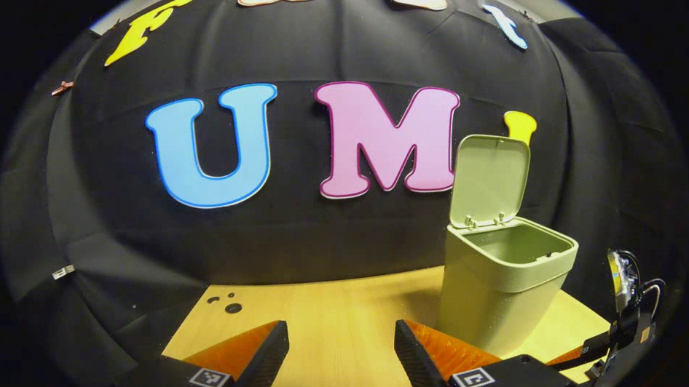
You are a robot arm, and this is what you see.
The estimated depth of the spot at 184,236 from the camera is 51.7 cm.
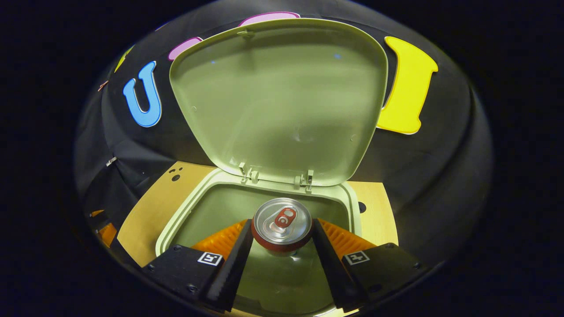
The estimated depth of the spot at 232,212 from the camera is 24.6 cm.
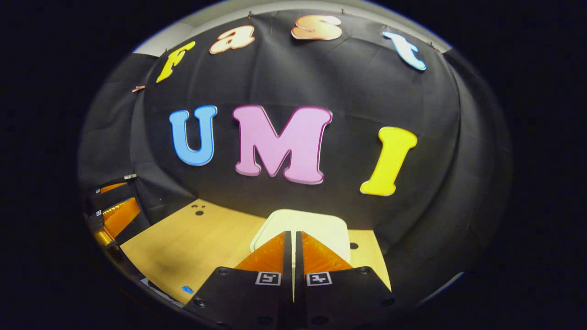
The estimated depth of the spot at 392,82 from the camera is 32.4 cm.
